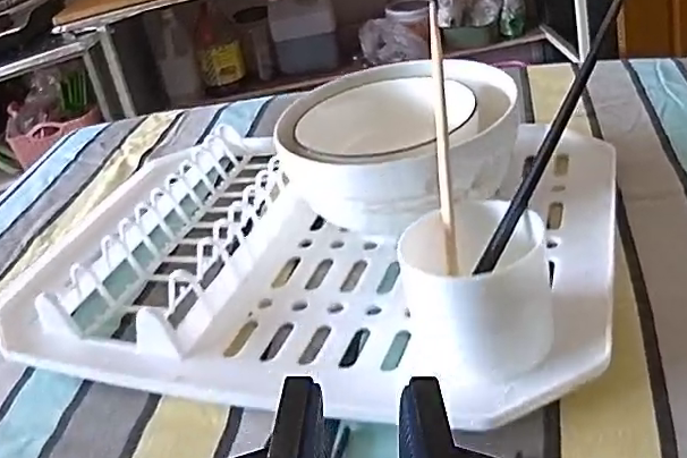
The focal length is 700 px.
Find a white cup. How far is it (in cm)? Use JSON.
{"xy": [488, 325], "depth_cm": 29.5}
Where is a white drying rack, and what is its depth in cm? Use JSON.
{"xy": [204, 285], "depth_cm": 43.6}
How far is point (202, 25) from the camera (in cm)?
165.1
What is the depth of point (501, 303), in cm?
29.0
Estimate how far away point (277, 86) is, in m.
1.732
